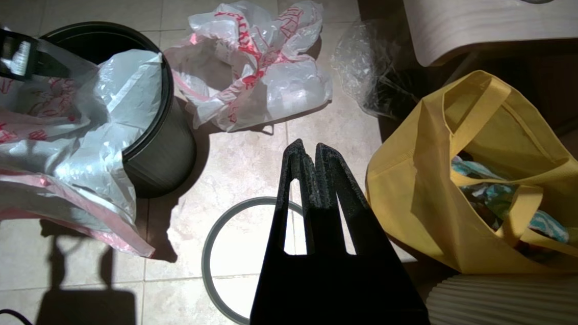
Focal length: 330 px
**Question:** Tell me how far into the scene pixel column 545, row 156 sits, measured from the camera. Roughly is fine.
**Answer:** 0.40 metres or so.

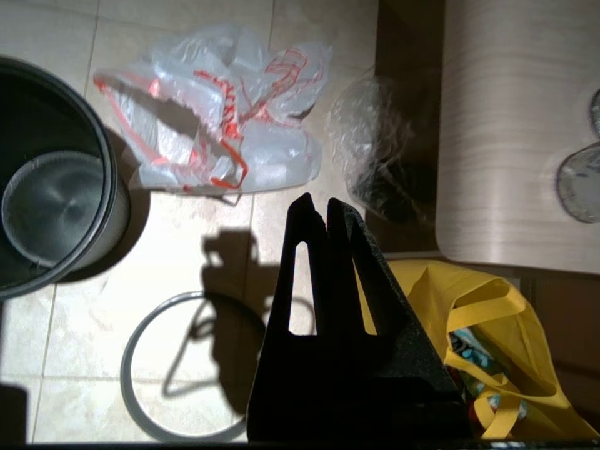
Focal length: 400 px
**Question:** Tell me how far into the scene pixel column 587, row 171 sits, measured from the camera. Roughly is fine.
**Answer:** 0.36 metres or so.

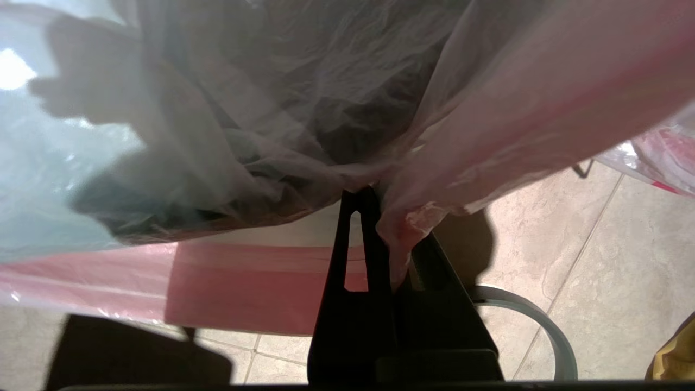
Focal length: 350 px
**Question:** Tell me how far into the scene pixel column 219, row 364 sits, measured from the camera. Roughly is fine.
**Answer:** 0.39 metres or so.

